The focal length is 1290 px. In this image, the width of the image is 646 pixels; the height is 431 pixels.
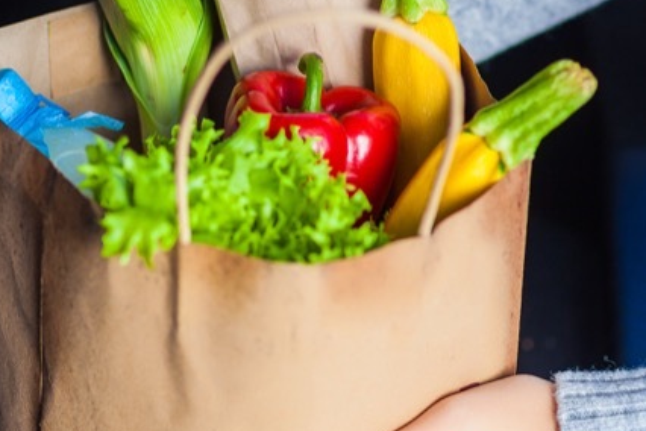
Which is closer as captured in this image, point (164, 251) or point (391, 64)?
point (164, 251)

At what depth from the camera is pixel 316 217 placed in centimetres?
60

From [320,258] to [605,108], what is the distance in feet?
2.92

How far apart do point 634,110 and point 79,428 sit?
36.0 inches

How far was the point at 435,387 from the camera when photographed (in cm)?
64

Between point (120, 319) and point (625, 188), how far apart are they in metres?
0.87

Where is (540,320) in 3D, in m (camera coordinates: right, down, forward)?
(0.21, 0.10, 1.26)

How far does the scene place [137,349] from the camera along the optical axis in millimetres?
599

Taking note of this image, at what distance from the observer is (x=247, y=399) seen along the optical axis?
1.95 feet

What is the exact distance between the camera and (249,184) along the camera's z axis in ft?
1.95

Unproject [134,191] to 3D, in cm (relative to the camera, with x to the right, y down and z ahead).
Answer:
(-8, -1, 57)

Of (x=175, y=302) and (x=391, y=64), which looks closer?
(x=175, y=302)

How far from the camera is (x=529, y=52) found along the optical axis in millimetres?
1395

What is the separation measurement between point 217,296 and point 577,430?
0.70ft

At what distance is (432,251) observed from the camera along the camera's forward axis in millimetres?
594

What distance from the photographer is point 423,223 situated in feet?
1.91

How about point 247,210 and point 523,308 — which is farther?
point 523,308

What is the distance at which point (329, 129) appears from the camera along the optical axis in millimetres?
655

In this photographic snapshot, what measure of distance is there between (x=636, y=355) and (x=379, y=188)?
0.52 meters

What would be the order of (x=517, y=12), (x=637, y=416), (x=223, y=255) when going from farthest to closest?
(x=517, y=12)
(x=637, y=416)
(x=223, y=255)

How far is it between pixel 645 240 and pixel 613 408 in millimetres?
647

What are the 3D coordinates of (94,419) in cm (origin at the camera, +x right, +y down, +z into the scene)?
(-11, 10, 64)

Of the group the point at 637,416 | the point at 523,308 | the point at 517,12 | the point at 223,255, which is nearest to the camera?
the point at 223,255
